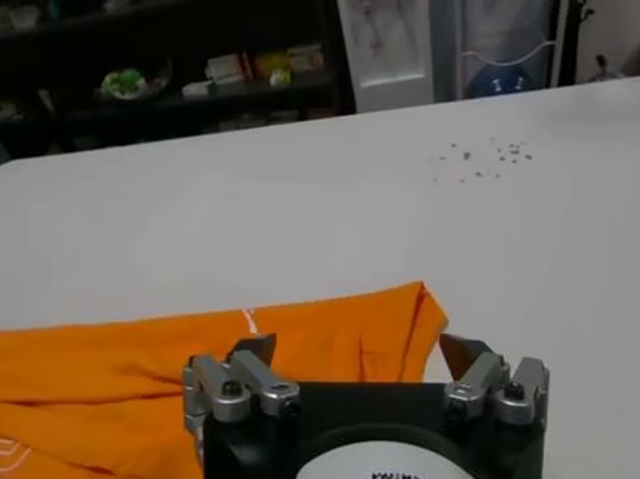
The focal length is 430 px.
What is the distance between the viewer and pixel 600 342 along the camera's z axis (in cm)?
29.9

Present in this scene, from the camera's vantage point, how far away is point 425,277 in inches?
15.13

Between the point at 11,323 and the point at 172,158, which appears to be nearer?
the point at 11,323

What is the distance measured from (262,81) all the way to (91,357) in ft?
5.41

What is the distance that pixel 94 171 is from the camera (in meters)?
0.73

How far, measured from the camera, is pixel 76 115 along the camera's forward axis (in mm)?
2043

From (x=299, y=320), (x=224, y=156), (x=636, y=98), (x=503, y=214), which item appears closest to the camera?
(x=299, y=320)

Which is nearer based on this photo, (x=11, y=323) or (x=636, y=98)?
(x=11, y=323)

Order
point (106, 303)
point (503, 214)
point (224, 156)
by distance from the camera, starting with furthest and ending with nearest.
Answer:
point (224, 156)
point (106, 303)
point (503, 214)

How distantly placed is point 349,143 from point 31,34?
190.3cm

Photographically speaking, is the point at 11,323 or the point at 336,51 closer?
the point at 11,323

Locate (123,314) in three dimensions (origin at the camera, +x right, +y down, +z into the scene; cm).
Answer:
(-20.2, 7.7, 44.5)

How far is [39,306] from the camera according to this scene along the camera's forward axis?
488 mm

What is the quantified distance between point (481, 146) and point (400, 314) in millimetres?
276

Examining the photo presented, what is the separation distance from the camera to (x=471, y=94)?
65.04 inches

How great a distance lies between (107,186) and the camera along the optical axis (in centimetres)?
67.5

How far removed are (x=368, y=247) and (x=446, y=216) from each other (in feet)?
0.29

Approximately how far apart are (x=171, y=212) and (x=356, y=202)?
250mm

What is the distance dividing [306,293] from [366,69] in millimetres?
1371

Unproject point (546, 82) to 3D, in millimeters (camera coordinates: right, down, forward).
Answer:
(859, -594, 1572)

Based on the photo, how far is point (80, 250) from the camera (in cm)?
55.4

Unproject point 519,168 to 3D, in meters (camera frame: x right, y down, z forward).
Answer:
(0.225, -0.080, 0.471)

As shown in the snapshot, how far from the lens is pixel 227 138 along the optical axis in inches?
27.73
